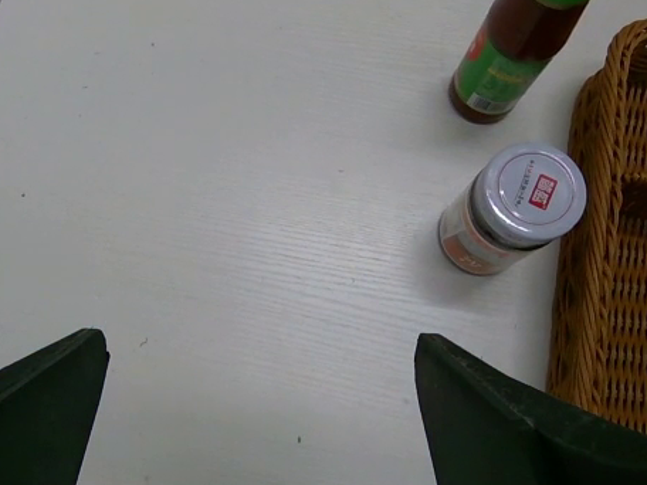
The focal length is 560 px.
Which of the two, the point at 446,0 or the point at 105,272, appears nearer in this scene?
the point at 105,272

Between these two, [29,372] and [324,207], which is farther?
[324,207]

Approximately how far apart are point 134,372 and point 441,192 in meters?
0.264

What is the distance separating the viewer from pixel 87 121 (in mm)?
429

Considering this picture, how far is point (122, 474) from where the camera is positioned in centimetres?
35.9

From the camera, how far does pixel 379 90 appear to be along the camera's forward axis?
1.494 ft

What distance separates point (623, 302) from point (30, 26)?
20.02 inches

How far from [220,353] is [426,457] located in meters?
0.159

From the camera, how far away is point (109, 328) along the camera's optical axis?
0.385 meters

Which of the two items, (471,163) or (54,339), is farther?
(471,163)

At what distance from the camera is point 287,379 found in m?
0.386

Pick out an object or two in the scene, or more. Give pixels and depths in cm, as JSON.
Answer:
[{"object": "tall bottle", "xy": [529, 29], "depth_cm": 35.3}, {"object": "jar", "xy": [515, 206], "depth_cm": 33.4}]

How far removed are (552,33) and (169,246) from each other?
0.939 feet

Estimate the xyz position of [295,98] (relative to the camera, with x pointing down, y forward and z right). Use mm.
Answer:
(-113, 448, -22)

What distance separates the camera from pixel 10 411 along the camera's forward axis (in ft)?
0.306

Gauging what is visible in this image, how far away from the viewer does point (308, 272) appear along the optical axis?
40.9 cm

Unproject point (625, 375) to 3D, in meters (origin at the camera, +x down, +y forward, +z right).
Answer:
(0.093, 0.399, 0.210)

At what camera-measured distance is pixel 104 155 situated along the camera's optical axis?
42.2cm
